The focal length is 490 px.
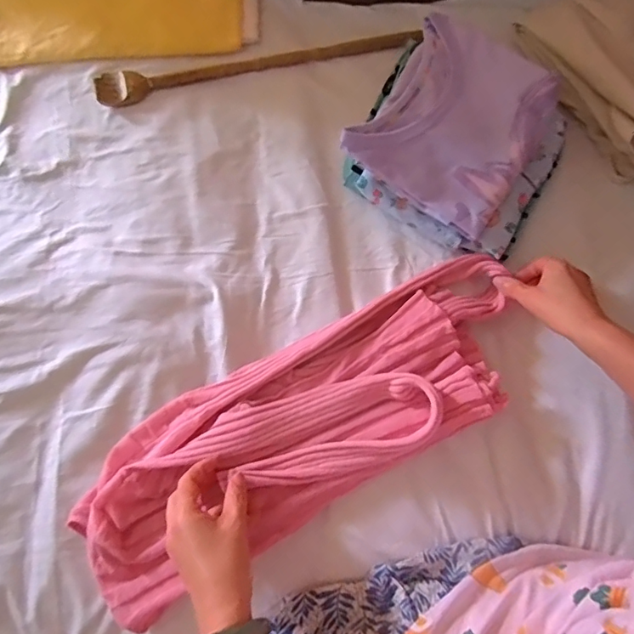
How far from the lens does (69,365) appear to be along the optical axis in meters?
0.541

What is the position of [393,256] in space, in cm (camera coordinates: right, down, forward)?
(9.1, -7.3, 58.7)

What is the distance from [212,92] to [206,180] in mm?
120

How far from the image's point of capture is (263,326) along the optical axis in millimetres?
568

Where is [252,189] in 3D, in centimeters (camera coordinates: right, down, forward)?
(-8.0, -15.9, 61.1)

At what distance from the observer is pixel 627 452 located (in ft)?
1.737

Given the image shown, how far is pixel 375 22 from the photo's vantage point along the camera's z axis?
0.645 m

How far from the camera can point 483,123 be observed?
0.542 metres

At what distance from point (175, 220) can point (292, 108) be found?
0.209 m

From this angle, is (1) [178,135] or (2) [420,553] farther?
(1) [178,135]

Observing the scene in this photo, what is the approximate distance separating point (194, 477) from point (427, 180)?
40.6 centimetres

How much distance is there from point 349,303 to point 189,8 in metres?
0.429

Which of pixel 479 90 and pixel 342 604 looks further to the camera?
pixel 479 90

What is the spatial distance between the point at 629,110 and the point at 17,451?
775mm

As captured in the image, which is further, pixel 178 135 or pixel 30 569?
pixel 178 135

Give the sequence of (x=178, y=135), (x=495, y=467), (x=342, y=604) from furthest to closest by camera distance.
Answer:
(x=178, y=135)
(x=495, y=467)
(x=342, y=604)

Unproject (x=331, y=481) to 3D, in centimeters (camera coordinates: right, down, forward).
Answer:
(1.5, 16.9, 50.2)

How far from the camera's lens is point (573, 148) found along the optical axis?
61.1 cm

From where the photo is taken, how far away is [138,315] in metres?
0.550

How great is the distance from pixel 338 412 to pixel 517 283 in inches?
9.73

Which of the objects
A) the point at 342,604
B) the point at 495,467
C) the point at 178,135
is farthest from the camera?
the point at 178,135

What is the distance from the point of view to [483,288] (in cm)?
59.1

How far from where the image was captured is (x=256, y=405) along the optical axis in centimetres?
52.2
